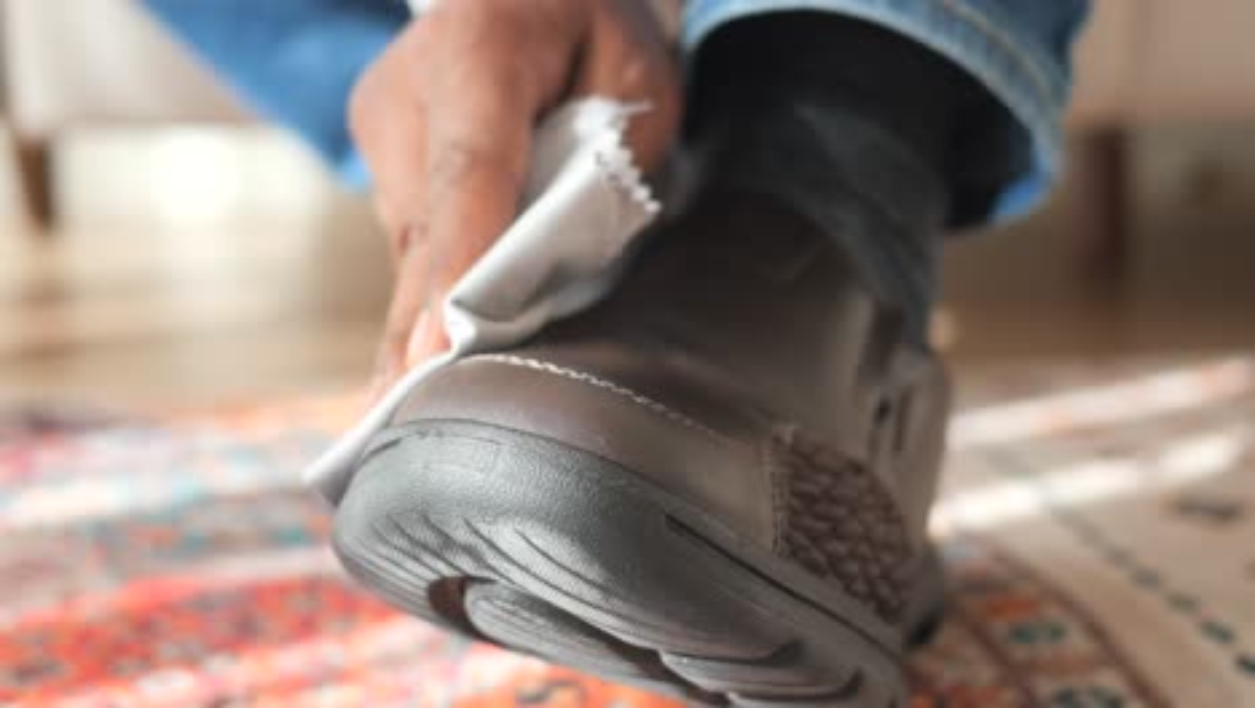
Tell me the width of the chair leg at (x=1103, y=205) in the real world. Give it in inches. 1.6
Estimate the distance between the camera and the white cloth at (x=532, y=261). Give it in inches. 22.6
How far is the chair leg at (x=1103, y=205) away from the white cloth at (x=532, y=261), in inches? 44.2
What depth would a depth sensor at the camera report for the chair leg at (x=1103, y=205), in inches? 64.0
